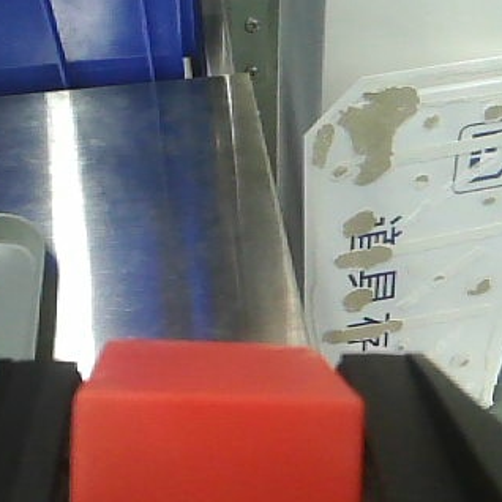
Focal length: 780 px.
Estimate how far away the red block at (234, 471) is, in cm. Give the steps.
True span ≈ 3.2 cm
Edge pixels: (71, 471), (363, 471)
Apparent span = 363 - 71 = 292 px
Distance = focal length × true span / apparent span = 780 × 3.2 / 292 = 8.5 cm
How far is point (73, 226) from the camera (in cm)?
45.1
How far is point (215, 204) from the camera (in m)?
0.452
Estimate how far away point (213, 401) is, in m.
0.085
